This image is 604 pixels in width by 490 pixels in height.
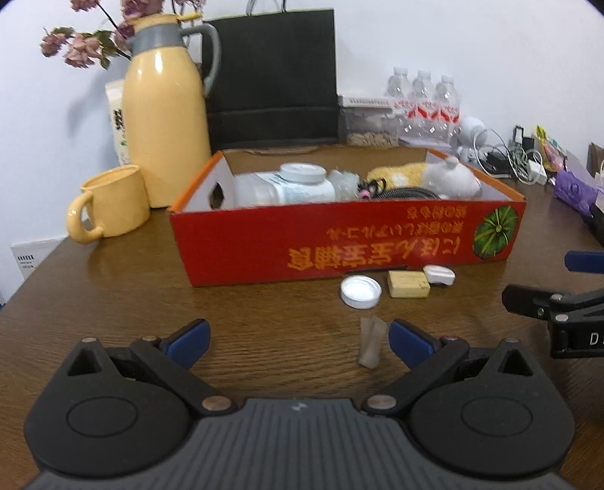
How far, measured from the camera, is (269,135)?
498 millimetres

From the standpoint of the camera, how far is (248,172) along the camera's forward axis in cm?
40.1

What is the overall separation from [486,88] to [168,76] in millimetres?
748

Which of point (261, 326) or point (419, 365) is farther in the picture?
point (261, 326)

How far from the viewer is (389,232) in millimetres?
213

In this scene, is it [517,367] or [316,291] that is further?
[316,291]

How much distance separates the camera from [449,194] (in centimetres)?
26.1

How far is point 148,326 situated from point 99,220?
21.6 cm

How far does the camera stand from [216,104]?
46.6cm

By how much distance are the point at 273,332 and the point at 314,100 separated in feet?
1.433

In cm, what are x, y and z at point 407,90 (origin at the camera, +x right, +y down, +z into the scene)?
(24.4, -36.7, 53.2)

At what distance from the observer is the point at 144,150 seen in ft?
1.142

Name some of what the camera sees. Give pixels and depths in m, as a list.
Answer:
- yellow jug (166, 113): 0.335 m
- white cap (361, 292): 0.205 m
- yellow block (409, 284): 0.207 m
- red cardboard box (340, 241): 0.214 m
- crumpled wrapper (372, 341): 0.166 m
- white bottle (287, 187): 0.227 m

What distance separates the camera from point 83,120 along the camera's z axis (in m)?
0.521

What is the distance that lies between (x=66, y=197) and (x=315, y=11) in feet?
2.694

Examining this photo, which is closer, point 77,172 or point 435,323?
point 435,323

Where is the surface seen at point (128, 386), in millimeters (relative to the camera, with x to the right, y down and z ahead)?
(-45, 35, 57)

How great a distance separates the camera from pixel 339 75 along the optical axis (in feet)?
1.767
